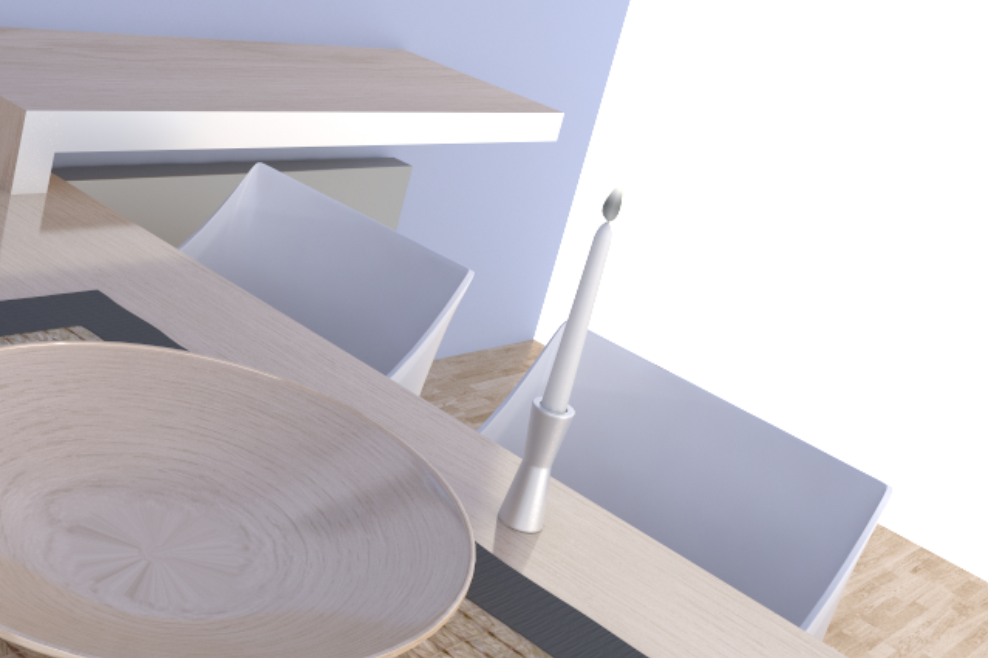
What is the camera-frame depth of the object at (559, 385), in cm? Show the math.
Edges: (614, 189), (517, 530)
Real size across the line of sight: about 33.4 cm
Apparent size = sqrt((614 - 517)^2 + (530 - 189)^2) = 355 px
Focal length: about 1370 px
Depth = focal length * real size / apparent size = 1370 * 33.4 / 355 = 128.9 cm
